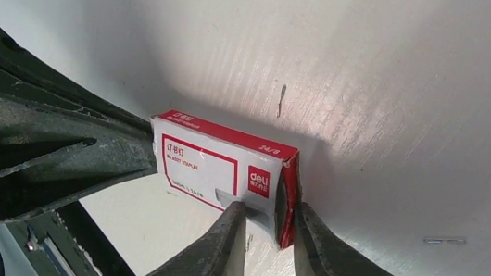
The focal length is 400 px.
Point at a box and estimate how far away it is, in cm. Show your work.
Position in the image: (222, 165)
Endpoints: (214, 207), (237, 131)
Apparent size = √((237 - 214)² + (207 - 131)²) = 79 px
Real size ≈ 3.2 cm
Depth = focal length · real size / apparent size = 400 · 3.2 / 79 = 16.2 cm
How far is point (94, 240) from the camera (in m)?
0.30
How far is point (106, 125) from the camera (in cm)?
16.4
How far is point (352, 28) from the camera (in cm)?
11.7
